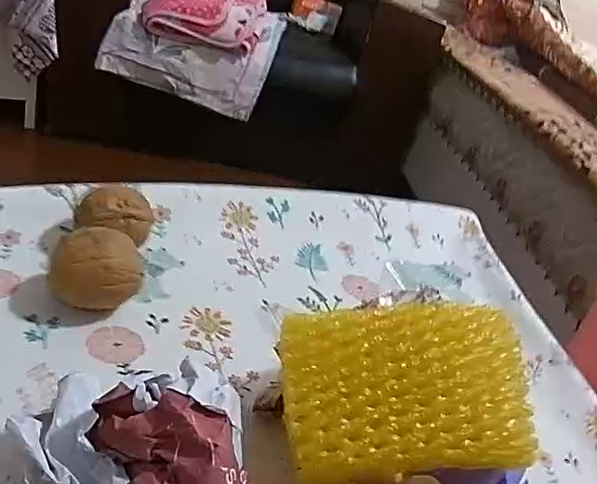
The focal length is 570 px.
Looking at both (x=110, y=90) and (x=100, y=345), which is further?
(x=110, y=90)

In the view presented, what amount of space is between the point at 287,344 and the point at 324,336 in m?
0.01

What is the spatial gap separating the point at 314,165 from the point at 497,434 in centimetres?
134.7

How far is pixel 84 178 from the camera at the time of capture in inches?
49.65

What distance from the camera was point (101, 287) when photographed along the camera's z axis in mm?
214

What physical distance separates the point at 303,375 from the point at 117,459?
64 mm

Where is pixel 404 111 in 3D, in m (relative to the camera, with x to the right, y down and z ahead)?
(0.279, -0.342, 1.433)

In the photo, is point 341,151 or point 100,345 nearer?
point 100,345

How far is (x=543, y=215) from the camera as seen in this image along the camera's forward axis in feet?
3.13

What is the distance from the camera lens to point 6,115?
1.45 metres

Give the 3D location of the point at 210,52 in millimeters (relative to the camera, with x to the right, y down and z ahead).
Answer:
(-174, -439, 1256)

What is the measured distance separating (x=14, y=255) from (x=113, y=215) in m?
0.05

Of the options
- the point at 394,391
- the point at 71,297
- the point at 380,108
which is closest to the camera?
the point at 394,391

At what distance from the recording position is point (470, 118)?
4.076ft

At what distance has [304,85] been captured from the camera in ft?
4.44

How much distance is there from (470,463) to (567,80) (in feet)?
4.67

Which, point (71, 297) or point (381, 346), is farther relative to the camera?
point (71, 297)

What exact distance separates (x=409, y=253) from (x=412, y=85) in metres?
1.14

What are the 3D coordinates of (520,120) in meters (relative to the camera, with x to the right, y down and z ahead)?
(0.437, -0.258, 1.055)

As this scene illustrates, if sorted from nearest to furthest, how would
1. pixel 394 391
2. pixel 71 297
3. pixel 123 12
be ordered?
pixel 394 391, pixel 71 297, pixel 123 12

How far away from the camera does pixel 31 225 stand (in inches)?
10.07

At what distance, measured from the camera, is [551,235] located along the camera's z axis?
0.92 m

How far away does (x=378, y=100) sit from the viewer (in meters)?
1.41
